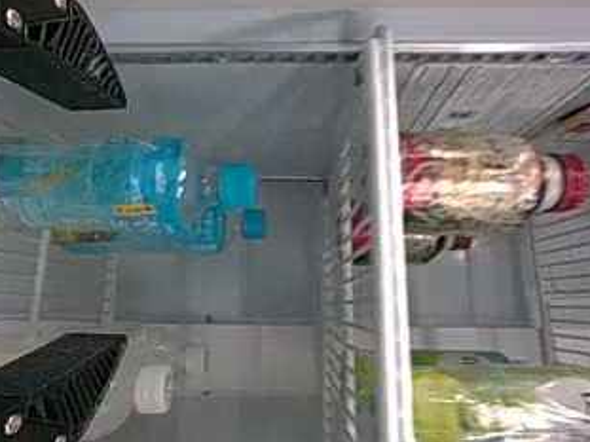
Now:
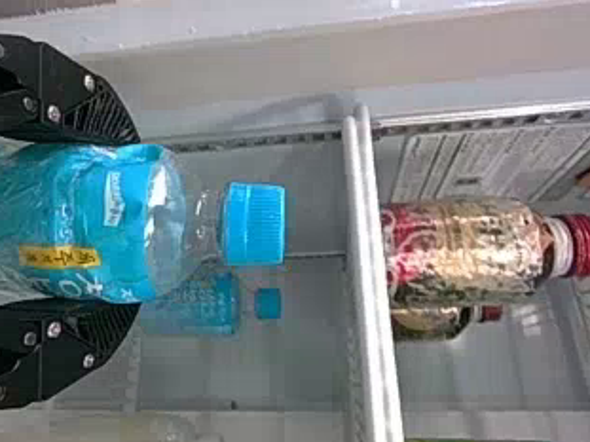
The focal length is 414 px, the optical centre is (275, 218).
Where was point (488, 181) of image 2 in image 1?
[480, 115]
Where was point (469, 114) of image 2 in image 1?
[485, 46]
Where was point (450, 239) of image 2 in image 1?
[456, 172]
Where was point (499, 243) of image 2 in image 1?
[500, 178]
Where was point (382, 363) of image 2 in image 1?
[393, 283]
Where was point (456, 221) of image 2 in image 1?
[463, 154]
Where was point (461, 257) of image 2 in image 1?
[465, 188]
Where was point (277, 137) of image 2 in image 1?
[286, 54]
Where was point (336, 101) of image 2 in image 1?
[355, 20]
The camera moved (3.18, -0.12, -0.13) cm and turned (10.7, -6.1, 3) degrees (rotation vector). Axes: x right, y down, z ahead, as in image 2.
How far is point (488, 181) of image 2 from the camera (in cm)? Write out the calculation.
Same point in image 1: (480, 115)
Lens distortion: small
Corrected for the turn = (480, 115) rotated by (-10.7, 6.1, -3) degrees = (527, 179)
Shift in x = 527 − 488 = 39 px
Pixels from centre = 527 − 275 = 252 px
Depth = (focal length × move right − pixels from centre × move ahead) ÷ shift = (414 × 3.18 − 252 × (-0.13)) ÷ 39 = (1316.52 − (-32.76)) ÷ 39 = 1349.28 ÷ 39 = 34.6 cm
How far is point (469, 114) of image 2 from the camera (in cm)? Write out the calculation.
Same point in image 1: (485, 46)
Lens distortion: small
Corrected for the turn = (485, 46) rotated by (-10.7, 6.1, -3) degrees = (521, 112)
Shift in x = 521 − 469 = 52 px
Pixels from centre = 521 − 275 = 246 px
Depth = (focal length × move right − pixels from centre × move ahead) ÷ shift = (414 × 3.18 − 246 × (-0.13)) ÷ 52 = (1316.52 − (-31.98)) ÷ 52 = 1348.5 ÷ 52 = 25.9 cm
